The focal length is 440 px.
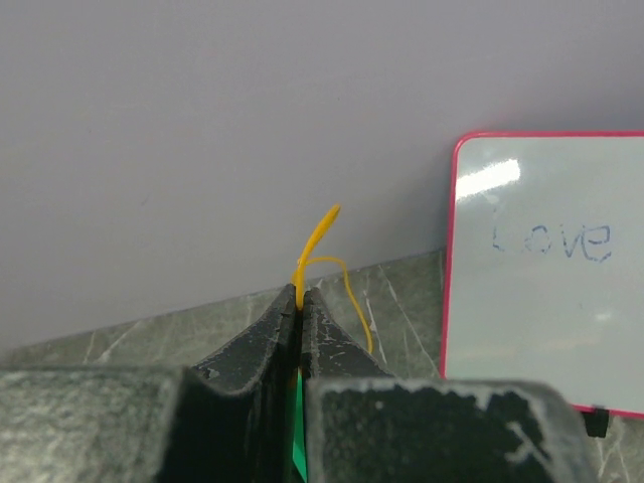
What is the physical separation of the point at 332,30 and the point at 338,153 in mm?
132

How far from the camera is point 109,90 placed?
13.98 inches

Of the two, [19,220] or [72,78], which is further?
[19,220]

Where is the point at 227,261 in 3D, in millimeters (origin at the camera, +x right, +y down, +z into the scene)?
(-121, 25, 560)

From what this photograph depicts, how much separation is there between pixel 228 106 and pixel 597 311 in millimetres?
429

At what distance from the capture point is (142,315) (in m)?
0.62

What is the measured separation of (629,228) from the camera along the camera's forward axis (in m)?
0.44

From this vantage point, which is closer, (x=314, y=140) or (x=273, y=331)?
(x=273, y=331)

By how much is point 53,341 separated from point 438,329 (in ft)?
1.76

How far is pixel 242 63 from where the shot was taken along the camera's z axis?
36.0 cm

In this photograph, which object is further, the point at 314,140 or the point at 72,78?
the point at 314,140

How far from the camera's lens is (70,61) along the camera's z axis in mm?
332

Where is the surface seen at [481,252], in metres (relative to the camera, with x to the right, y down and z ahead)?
(0.177, 0.012, 0.482)

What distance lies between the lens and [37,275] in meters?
0.51

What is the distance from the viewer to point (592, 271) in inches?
17.93

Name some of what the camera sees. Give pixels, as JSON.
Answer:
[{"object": "yellow cable", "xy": [314, 242]}]

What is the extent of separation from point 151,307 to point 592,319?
0.55 meters

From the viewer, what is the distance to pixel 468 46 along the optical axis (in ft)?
1.27
